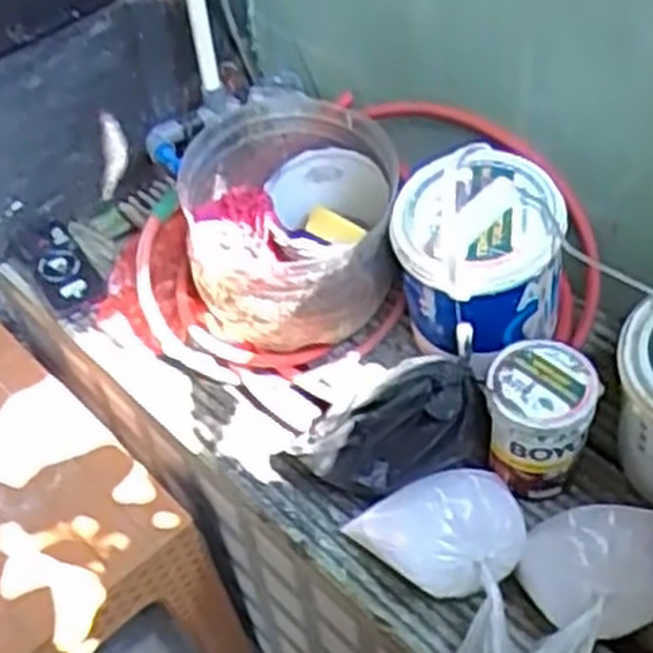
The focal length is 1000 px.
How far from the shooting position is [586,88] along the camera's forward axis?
42.75 inches

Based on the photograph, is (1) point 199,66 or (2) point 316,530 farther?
(1) point 199,66

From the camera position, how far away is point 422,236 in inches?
41.61

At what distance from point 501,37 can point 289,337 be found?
0.409 metres

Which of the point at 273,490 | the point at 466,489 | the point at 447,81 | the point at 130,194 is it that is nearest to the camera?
the point at 466,489

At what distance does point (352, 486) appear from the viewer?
1.065m

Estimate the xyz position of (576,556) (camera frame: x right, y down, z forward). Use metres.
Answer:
(0.238, 0.219, 0.949)

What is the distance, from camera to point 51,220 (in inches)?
51.11

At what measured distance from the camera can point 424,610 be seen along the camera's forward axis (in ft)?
3.331

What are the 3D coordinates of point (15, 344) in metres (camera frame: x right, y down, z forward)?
(-0.412, 0.024, 1.321)

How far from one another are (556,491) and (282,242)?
40.2 centimetres

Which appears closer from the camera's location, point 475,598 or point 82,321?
point 475,598

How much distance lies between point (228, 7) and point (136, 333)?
435 mm

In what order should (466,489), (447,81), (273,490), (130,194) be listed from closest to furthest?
(466,489)
(273,490)
(447,81)
(130,194)

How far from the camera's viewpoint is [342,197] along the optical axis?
1.191 m

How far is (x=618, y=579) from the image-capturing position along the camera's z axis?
3.014ft

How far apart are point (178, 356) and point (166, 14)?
1.345ft

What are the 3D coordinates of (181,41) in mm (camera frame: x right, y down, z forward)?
(-179, -351, 1243)

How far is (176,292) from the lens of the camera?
4.000ft

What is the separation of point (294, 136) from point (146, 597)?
579 mm

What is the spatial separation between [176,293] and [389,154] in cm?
30.6

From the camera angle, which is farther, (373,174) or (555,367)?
(373,174)

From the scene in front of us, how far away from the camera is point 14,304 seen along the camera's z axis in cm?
133.7
